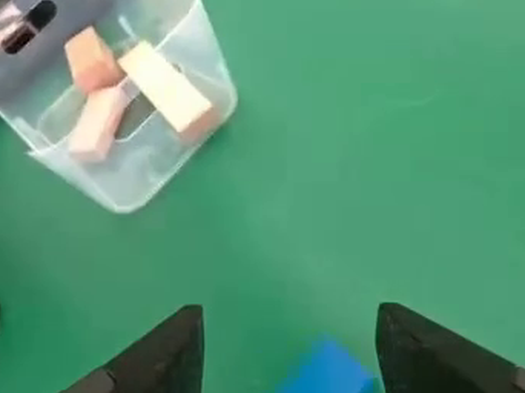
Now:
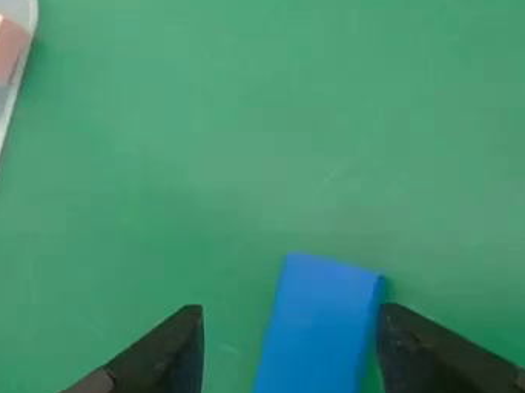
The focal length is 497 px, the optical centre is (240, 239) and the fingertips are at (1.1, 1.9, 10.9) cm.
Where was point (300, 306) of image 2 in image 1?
[316, 370]
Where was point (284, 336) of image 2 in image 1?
[298, 385]
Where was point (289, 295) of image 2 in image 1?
[312, 362]
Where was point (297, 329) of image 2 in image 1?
[308, 383]
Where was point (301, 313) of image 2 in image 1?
[315, 375]
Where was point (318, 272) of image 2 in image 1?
[337, 353]
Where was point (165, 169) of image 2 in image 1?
[268, 246]
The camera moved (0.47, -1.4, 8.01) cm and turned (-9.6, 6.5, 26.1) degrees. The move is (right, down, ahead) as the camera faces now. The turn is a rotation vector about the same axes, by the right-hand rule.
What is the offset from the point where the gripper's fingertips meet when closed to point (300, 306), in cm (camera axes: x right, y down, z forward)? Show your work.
Match in image 1: (316, 370)
Lens distortion: small
Corrected for the turn = (316, 370) rotated by (9.6, -6.5, -26.1) degrees = (289, 253)
Shift in y = 253 - 306 = -53 px
Pixels from centre = 253 - 239 = 14 px
Depth = (focal length · move down - pixels from centre · move ahead) / shift = (497 · (-1.4) - 14 · 8.01) / (-53) = (-695.8 - 112.14) / (-53) = -807.94 / (-53) = 15.2 cm
Right of the camera = (x - centre x) · depth / focal length = (300 - 240) · 15.2 / 497 = 1.8 cm
Down from the camera = (y - centre y) · depth / focal length = (306 - 239) · 15.2 / 497 = 2.0 cm
From the fingertips = (right, down, depth) - fingertips = (1.8, 2.0, 15.2) - (1.1, 1.9, 10.9) = (0.7, 0.1, 4.3) cm
Between the fingers? no
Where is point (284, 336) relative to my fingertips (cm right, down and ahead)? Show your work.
Match in image 1: (298, 385)
Lens distortion: small
Corrected for the turn = (298, 385) rotated by (9.6, -6.5, -26.1) degrees = (280, 274)
Shift in y = 274 - 336 = -62 px
Pixels from centre = 274 - 239 = 35 px
Depth = (focal length · move down - pixels from centre · move ahead) / shift = (497 · (-1.4) - 35 · 8.01) / (-62) = (-695.8 - 280.35) / (-62) = -976.15 / (-62) = 15.7 cm
Right of the camera = (x - centre x) · depth / focal length = (284 - 240) · 15.7 / 497 = 1.4 cm
Down from the camera = (y - centre y) · depth / focal length = (336 - 239) · 15.7 / 497 = 3.1 cm
From the fingertips = (right, down, depth) - fingertips = (1.4, 3.1, 15.7) - (1.1, 1.9, 10.9) = (0.3, 1.2, 4.8) cm
Between the fingers? no
